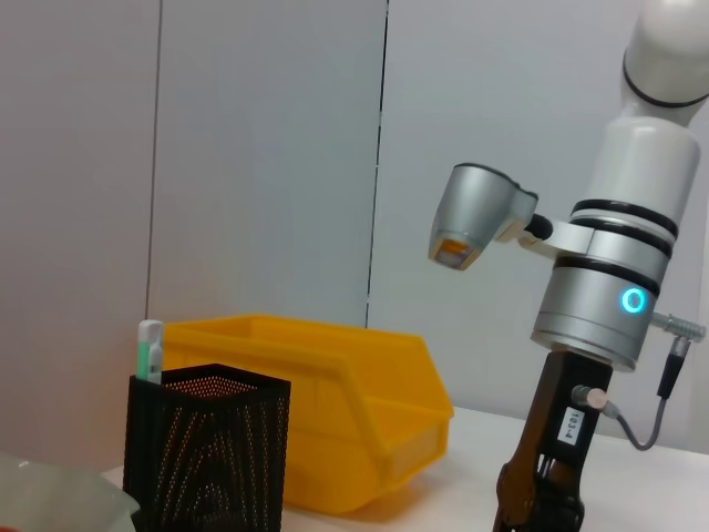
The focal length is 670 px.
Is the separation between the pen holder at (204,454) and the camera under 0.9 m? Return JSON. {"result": true}
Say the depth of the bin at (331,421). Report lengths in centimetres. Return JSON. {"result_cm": 47.6}
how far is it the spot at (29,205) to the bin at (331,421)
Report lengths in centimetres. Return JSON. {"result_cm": 26.0}
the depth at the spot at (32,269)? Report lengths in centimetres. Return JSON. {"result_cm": 48.2}
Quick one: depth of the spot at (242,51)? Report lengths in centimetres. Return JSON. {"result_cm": 65.7}
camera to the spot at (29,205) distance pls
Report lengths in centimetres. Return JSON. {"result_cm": 47.6}
